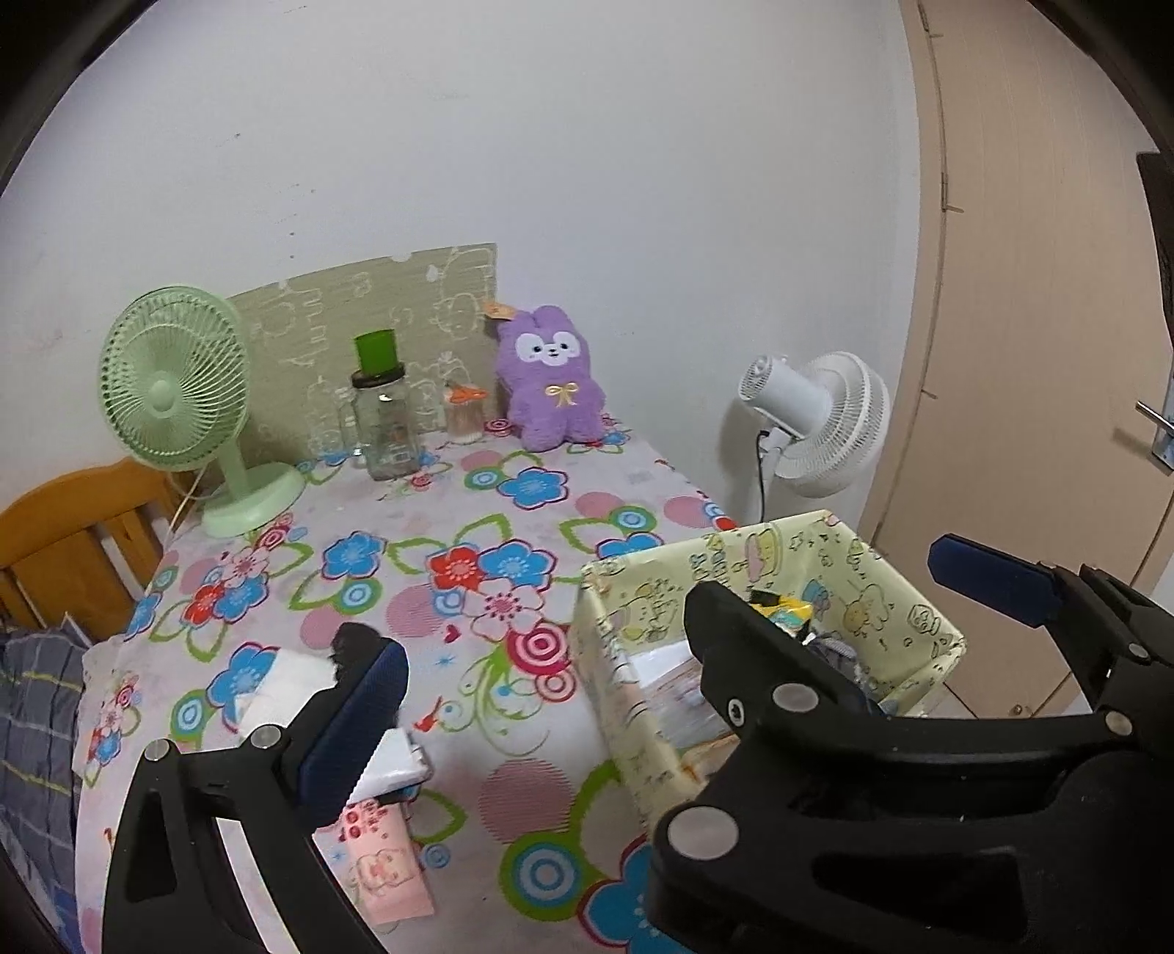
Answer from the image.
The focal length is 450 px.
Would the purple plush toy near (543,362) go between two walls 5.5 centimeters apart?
No.
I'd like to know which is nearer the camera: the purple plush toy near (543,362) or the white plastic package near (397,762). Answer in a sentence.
The white plastic package is nearer the lens.
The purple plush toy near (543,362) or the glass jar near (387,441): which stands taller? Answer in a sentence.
The purple plush toy is taller.
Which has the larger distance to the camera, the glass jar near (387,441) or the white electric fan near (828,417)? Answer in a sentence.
The white electric fan is deeper.
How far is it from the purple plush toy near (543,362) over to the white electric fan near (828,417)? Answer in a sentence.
It comes to 49.6 centimeters.
